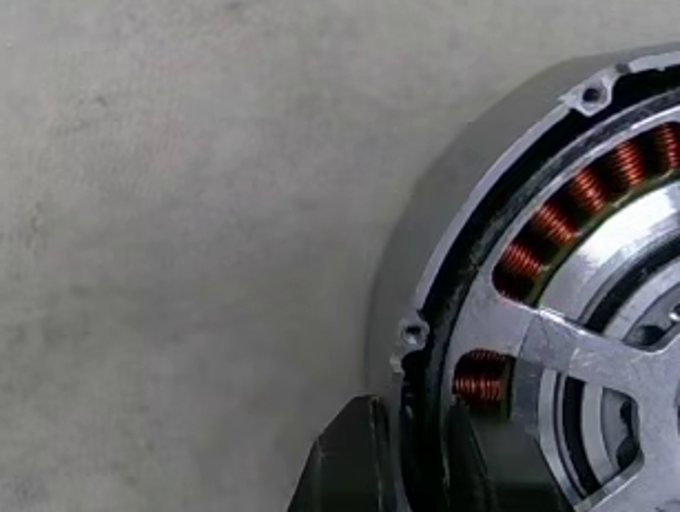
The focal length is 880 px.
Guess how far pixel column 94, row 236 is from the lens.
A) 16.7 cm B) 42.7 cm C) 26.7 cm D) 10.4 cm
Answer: D
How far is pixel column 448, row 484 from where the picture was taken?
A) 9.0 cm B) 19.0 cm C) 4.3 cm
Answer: A
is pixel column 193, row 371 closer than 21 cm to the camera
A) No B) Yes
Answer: B
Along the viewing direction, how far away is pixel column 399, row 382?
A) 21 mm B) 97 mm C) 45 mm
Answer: B
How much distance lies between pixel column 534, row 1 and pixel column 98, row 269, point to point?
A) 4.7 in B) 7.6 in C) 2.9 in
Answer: C
